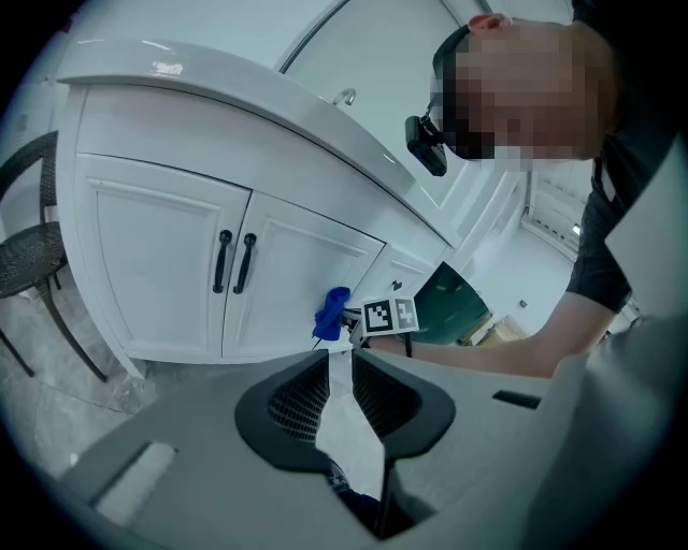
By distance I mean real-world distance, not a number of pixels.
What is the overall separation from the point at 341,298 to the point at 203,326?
325 millimetres

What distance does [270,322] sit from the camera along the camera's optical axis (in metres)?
0.37

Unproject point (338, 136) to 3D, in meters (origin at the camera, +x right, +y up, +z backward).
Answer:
(-0.008, 0.178, -0.179)

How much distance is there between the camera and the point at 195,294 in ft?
0.79

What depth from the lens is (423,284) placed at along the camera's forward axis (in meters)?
0.60

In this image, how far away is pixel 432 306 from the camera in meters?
0.90

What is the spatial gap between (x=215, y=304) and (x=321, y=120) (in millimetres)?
361

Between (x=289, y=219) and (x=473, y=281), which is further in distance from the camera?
(x=473, y=281)

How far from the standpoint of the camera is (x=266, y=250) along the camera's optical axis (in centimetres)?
26.3

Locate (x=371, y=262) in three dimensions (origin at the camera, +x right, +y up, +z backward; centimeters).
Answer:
(6.8, 2.0, -39.7)

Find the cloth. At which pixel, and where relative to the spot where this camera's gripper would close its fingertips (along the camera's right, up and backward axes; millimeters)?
[330,313], offset (-39, -45, -258)

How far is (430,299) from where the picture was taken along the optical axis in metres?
0.88

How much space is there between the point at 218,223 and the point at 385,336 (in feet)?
1.08

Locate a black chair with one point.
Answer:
[28,246]

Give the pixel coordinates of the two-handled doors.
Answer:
(160, 269)

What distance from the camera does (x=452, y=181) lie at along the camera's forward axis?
1.25 meters

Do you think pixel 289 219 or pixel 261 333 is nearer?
pixel 289 219

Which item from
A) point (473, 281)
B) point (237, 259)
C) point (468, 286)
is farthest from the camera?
point (473, 281)

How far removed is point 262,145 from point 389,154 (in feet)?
0.63

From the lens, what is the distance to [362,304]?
0.30 metres
